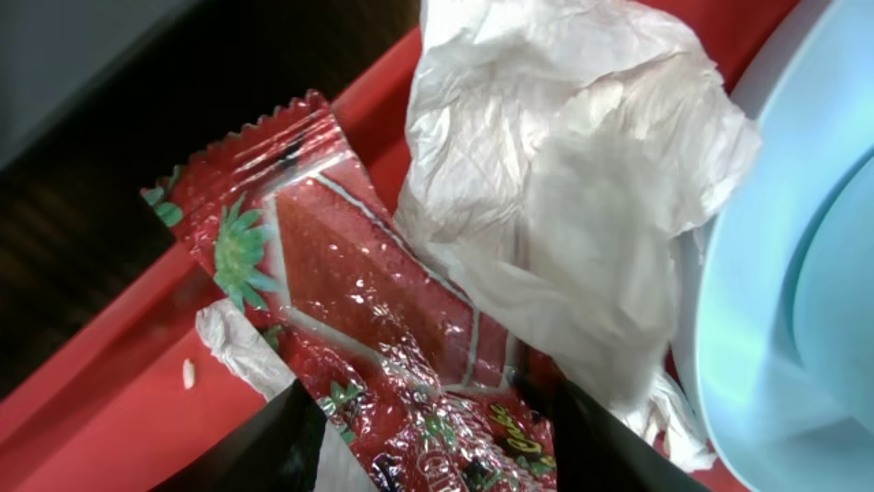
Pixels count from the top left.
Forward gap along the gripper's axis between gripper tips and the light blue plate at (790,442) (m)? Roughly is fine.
Approx. 0.04m.
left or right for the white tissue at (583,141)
Right.
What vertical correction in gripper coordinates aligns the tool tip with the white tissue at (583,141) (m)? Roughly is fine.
Up by 0.05m.
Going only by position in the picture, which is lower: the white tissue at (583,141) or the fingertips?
The fingertips.
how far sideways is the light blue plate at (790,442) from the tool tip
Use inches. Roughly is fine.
Right by 5in.
